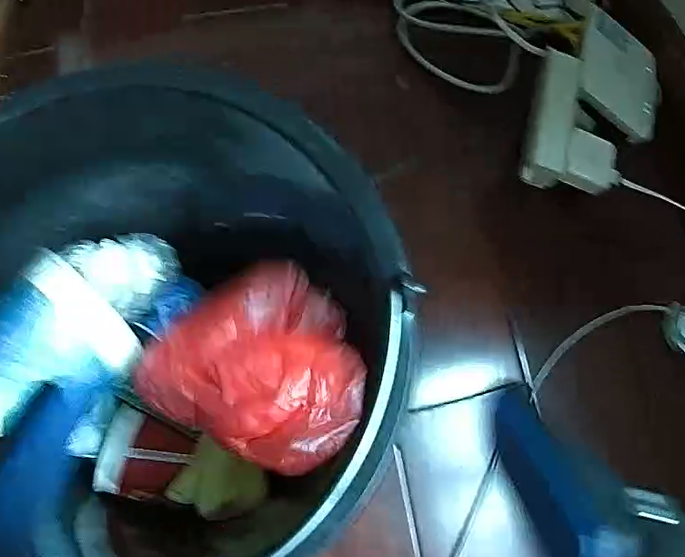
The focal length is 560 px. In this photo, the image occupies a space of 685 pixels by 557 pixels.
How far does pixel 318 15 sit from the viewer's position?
565 millimetres

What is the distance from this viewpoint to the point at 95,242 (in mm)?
329

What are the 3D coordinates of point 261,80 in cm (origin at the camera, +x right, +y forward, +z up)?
(-7.8, 52.8, 19.6)

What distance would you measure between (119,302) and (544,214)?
1.254 feet

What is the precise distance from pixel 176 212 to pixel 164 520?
0.210 meters

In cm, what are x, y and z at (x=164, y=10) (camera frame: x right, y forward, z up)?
(-19.5, 55.0, 29.9)

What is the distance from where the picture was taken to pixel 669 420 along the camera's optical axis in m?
0.448

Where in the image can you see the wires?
[465, 35]

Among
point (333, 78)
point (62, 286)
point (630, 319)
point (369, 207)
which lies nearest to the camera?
point (369, 207)

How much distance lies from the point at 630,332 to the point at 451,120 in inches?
10.58

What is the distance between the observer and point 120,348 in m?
0.278

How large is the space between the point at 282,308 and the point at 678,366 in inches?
16.20

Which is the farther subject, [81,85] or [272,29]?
[272,29]

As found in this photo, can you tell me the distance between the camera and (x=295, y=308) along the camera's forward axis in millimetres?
269

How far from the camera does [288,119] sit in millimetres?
230

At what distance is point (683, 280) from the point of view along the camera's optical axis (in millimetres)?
494

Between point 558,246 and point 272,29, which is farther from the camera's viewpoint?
point 272,29

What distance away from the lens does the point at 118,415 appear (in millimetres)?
342
